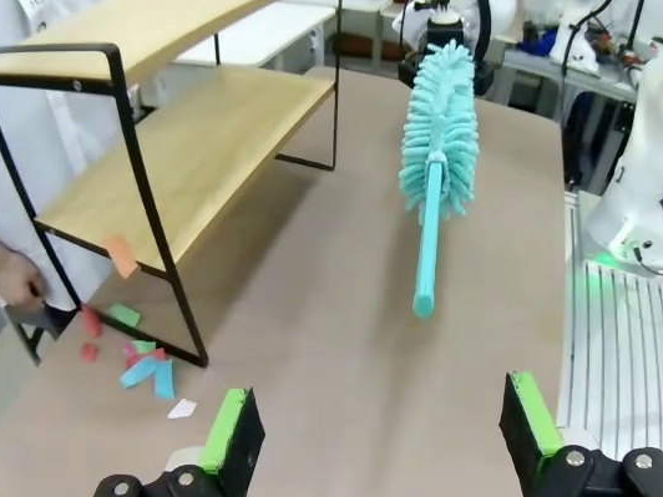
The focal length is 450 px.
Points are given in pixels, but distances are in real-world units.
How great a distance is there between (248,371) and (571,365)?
0.508m

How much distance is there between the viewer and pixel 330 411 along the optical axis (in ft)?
1.491

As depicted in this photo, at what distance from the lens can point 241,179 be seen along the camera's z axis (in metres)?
0.466

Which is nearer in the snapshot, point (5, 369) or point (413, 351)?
point (413, 351)

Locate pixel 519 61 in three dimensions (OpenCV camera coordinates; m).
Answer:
(0.791, -0.802, 1.706)

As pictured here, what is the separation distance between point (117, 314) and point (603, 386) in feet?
2.390

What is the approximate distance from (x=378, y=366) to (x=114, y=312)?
338 millimetres

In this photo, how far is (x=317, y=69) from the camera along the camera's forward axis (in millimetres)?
1042

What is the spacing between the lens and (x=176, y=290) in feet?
1.272

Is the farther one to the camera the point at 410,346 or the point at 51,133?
the point at 51,133

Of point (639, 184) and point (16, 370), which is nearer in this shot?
point (639, 184)

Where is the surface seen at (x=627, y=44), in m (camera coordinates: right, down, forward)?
(1.533, -1.085, 1.842)

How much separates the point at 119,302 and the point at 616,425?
2.441 ft

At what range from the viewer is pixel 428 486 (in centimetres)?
39.6

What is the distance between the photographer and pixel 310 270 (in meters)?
0.591

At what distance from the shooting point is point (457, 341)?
516 mm

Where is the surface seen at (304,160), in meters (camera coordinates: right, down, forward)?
(-0.046, -0.151, 0.765)

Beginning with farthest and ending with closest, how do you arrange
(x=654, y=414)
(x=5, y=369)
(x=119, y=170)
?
(x=5, y=369)
(x=654, y=414)
(x=119, y=170)

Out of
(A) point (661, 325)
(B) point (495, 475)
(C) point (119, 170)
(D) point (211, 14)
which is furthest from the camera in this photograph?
(A) point (661, 325)

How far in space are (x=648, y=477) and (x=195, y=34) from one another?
358mm

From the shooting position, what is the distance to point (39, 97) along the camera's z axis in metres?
0.549

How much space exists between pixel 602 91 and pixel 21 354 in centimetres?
258.6

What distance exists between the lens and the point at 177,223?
1.372ft
